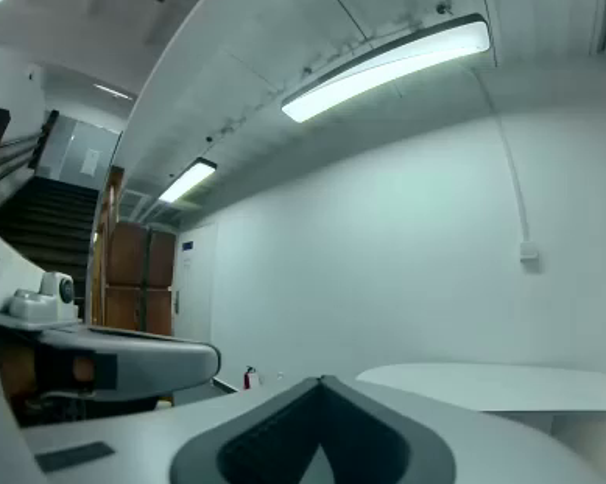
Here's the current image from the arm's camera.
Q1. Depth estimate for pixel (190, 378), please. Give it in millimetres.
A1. 127 mm

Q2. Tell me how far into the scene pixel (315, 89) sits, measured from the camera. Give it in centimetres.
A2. 120.3 cm

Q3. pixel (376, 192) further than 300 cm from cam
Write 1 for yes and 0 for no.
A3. 0

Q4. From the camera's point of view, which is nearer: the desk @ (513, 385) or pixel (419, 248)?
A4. the desk @ (513, 385)

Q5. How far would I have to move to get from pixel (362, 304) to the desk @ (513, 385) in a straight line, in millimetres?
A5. 976 mm

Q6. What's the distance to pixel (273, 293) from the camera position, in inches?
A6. 81.3 in

